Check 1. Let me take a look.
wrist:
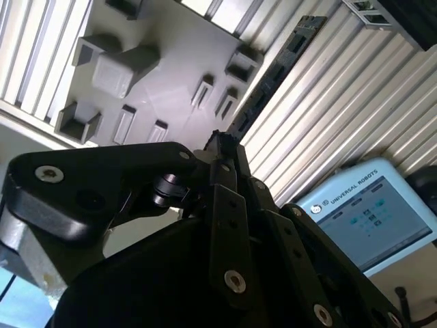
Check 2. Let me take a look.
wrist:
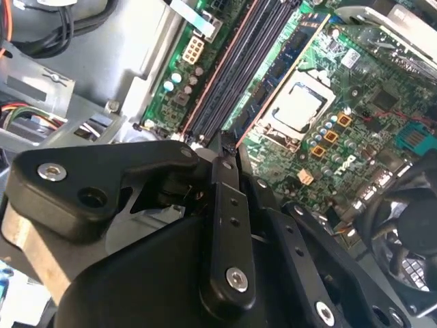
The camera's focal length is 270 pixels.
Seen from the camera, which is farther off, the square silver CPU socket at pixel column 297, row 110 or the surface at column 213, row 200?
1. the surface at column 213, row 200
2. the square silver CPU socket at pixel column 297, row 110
2
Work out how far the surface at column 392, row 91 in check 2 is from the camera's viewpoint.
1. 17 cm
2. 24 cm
2
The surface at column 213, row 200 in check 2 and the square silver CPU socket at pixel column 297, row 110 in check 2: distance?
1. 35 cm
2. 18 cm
2
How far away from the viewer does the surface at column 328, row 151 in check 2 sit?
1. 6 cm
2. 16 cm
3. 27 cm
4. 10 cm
3
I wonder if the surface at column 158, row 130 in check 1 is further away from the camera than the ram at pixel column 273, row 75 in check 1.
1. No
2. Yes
2
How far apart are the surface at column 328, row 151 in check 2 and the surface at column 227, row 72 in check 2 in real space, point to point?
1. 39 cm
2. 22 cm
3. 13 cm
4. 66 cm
3
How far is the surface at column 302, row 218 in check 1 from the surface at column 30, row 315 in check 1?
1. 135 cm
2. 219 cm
2
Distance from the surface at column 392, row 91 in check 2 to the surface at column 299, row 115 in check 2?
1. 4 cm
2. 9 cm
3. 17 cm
2
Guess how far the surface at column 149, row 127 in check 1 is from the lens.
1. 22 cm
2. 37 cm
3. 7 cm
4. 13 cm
2
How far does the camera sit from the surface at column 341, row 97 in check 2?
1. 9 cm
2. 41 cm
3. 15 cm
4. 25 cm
4
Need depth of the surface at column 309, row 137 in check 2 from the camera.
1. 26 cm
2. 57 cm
1
